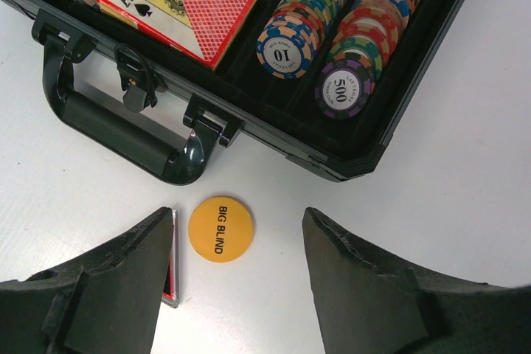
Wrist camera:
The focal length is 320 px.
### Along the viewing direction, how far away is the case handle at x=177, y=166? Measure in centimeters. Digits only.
22

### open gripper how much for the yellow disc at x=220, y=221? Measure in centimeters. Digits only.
5

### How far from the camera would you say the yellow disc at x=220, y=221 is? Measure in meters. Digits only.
0.23

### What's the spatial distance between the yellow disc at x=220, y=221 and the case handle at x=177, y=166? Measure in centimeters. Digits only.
5

